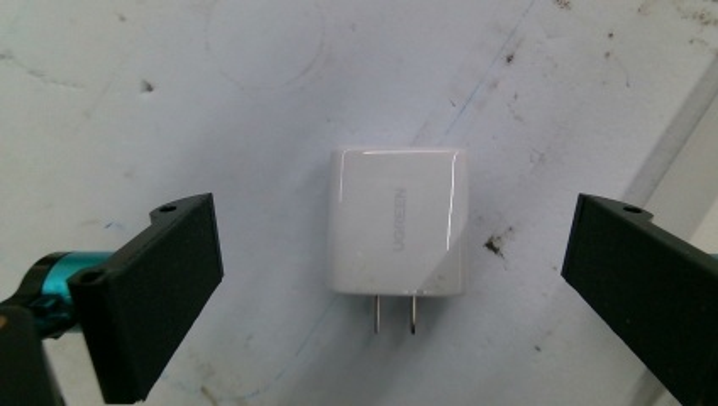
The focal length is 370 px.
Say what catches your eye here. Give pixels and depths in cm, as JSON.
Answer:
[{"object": "white charger plug", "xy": [398, 222], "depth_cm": 11.7}]

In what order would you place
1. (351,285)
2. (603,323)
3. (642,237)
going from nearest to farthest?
(642,237) < (351,285) < (603,323)

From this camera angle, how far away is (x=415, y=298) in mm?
141

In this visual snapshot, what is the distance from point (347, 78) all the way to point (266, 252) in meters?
0.077

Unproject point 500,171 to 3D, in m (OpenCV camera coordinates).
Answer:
(0.056, -0.012, 0.144)

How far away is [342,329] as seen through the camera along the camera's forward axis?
14.1 cm

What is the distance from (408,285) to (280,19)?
0.119 meters

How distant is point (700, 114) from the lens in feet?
0.470

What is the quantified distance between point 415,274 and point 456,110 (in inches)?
2.79

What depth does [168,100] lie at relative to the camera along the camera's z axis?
150 millimetres

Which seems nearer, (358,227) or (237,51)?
(358,227)

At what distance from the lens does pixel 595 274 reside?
0.289 ft

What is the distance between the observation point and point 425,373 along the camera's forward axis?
139 mm

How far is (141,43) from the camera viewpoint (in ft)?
0.501

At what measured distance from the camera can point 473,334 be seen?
140 millimetres

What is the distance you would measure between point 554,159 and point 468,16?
0.068 meters

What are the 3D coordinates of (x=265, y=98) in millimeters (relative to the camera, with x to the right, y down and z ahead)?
(-38, -42, 149)

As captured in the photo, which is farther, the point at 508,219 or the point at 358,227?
the point at 508,219
